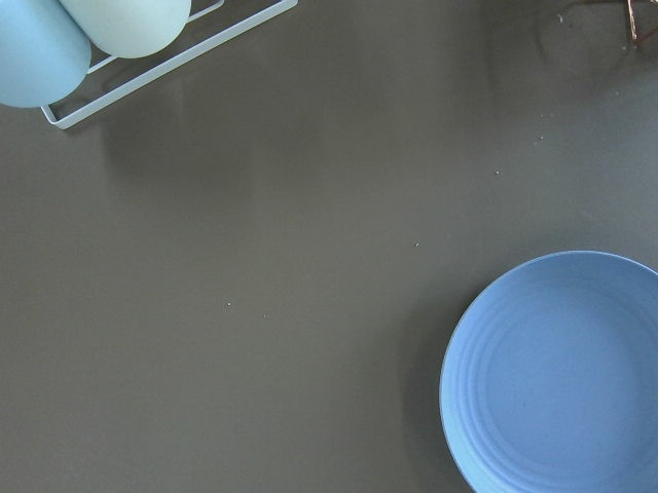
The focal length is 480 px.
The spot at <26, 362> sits 38.3 centimeters from the camera.
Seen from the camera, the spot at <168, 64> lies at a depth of 38.4 centimeters.
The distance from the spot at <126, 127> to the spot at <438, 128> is 25.0 centimeters.
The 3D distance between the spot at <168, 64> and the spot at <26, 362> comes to 26.6 centimeters.
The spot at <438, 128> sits 38.1 centimeters from the camera.
